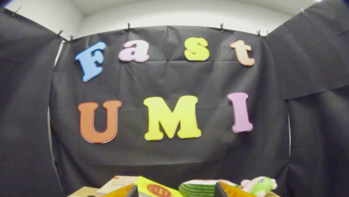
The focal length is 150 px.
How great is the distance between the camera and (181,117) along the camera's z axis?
966 millimetres

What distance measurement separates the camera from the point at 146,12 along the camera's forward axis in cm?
142.0

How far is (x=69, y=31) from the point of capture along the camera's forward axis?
1.350 meters

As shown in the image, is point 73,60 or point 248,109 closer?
point 248,109

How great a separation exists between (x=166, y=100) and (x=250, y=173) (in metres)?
0.822

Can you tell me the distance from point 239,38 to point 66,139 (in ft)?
5.478

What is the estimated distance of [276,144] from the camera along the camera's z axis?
867 mm

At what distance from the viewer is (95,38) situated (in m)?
1.191

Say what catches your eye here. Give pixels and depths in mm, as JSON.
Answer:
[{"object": "yellow book", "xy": [161, 193], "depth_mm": 546}, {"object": "green striped plush", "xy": [199, 191], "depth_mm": 550}, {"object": "pink-and-green soft toy", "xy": [259, 185], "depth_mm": 519}]

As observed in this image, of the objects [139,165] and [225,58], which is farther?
[225,58]

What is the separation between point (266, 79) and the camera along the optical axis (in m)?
1.032

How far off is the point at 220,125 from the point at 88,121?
89.2 cm

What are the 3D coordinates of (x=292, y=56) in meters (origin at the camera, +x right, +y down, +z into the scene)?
(0.883, -0.428, 0.881)

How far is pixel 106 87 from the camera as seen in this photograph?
102.8cm

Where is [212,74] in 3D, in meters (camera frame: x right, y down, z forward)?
(0.270, -0.207, 1.079)

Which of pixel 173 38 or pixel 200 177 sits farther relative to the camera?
pixel 173 38

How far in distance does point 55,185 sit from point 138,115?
88.1cm

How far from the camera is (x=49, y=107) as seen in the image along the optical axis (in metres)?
0.904
